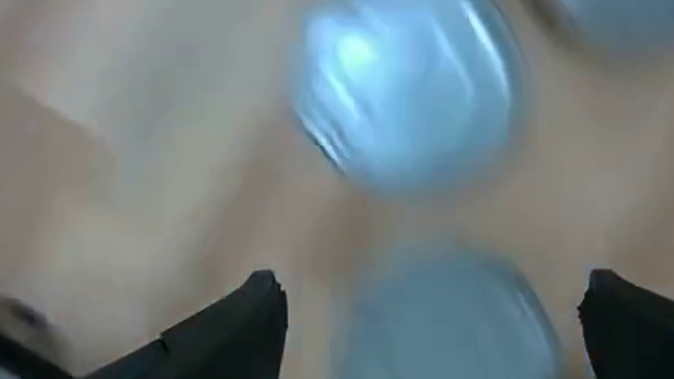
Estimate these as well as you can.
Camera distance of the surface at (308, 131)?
Approx. 9.4 inches.
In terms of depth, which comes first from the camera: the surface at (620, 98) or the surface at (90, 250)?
The surface at (620, 98).
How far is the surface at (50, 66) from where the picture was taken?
Approx. 10.1 inches.
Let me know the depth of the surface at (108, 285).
Approx. 9.9 inches.
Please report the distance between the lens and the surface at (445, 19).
Approx. 9.1 inches.
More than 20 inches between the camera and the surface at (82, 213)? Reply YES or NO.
NO.
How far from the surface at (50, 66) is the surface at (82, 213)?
Approx. 2.8 inches.
